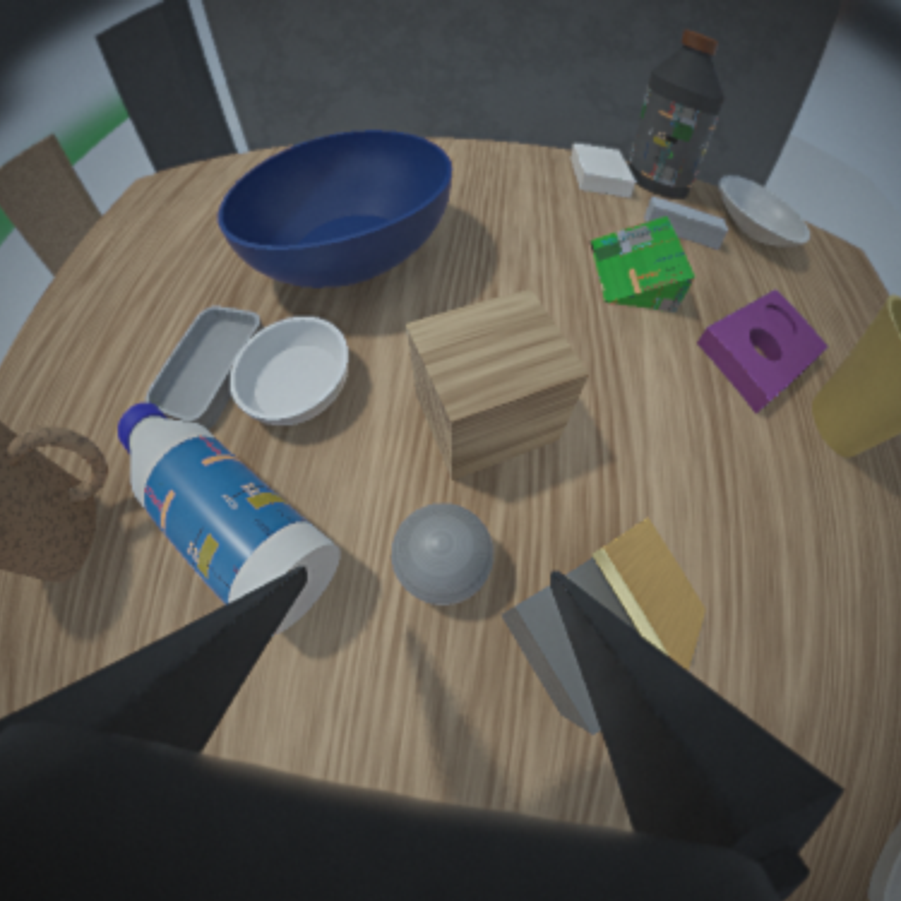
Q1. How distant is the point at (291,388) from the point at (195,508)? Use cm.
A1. 9.9

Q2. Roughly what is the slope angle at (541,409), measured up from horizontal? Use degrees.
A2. 90

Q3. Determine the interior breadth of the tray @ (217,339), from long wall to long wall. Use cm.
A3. 5.0

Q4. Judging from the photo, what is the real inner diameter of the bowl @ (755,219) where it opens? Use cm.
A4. 9.3

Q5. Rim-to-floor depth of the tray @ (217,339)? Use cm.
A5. 1.2

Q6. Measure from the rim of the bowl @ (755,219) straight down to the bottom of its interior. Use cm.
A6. 2.8

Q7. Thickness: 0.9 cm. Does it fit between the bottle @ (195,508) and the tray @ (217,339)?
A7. no

